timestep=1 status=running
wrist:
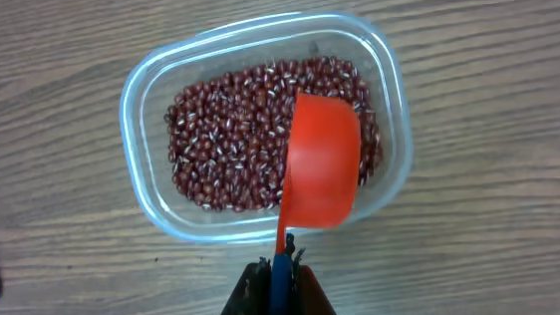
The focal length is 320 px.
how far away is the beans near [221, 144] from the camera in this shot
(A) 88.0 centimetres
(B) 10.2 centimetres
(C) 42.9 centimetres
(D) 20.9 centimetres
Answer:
(D) 20.9 centimetres
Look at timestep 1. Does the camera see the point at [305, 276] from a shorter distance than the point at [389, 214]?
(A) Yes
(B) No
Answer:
(A) Yes
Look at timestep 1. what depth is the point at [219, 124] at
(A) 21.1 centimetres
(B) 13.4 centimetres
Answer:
(A) 21.1 centimetres
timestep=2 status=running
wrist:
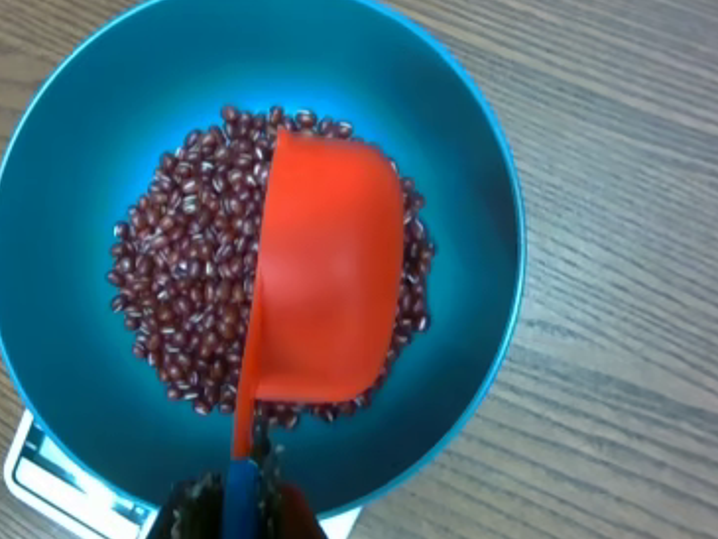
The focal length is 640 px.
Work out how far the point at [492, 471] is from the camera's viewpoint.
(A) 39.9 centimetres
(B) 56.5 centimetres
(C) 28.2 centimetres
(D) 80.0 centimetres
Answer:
(C) 28.2 centimetres
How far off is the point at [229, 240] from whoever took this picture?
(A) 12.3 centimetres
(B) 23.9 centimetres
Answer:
(B) 23.9 centimetres
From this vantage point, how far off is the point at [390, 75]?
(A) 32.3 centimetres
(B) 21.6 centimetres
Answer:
(B) 21.6 centimetres
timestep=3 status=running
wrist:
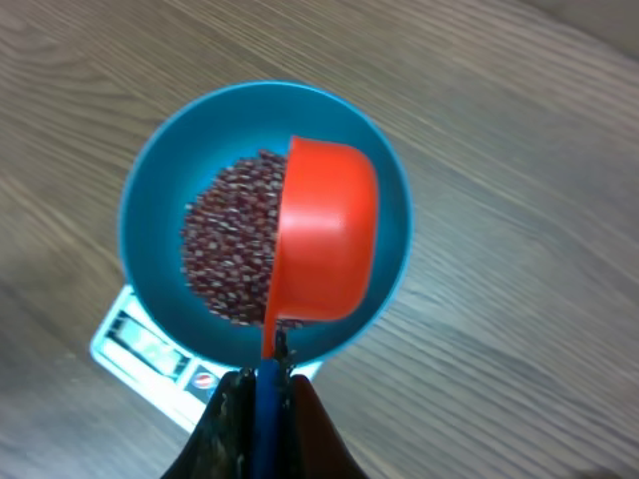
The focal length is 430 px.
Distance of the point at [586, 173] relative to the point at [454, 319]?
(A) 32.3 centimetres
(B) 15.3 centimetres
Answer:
(B) 15.3 centimetres
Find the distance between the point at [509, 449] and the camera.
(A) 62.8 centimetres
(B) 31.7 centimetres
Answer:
(B) 31.7 centimetres
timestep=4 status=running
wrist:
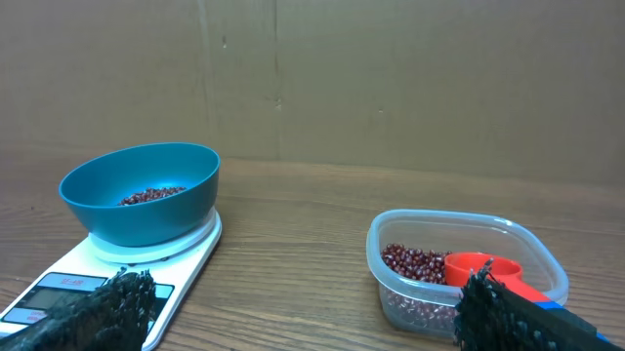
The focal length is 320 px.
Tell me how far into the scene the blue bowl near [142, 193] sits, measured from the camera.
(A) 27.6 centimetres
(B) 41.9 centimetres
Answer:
(B) 41.9 centimetres
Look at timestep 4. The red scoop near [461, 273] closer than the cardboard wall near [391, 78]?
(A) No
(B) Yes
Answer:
(B) Yes
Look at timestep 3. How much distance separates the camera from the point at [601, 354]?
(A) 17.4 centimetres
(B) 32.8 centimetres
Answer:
(B) 32.8 centimetres
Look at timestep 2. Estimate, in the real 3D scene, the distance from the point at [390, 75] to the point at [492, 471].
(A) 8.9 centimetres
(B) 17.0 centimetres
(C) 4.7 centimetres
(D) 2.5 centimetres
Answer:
(B) 17.0 centimetres
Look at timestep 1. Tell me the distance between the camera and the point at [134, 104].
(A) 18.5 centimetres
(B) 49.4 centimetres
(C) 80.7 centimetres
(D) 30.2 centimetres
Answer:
(A) 18.5 centimetres
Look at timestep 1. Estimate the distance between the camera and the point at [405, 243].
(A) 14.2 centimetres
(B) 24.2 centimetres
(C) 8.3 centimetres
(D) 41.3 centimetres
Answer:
(B) 24.2 centimetres
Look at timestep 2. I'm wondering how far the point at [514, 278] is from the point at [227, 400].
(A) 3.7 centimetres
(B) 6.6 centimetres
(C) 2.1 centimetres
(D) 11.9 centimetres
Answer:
(D) 11.9 centimetres
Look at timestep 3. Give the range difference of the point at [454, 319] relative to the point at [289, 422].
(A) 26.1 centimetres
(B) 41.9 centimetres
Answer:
(A) 26.1 centimetres
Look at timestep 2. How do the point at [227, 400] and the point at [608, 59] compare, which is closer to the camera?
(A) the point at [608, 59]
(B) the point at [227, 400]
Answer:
(B) the point at [227, 400]
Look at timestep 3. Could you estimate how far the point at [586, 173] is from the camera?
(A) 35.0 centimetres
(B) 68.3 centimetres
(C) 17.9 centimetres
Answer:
(A) 35.0 centimetres
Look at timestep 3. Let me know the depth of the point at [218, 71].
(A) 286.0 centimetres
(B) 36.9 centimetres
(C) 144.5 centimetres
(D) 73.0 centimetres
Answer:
(B) 36.9 centimetres
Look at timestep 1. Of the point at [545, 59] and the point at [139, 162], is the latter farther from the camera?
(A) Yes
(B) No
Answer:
(B) No
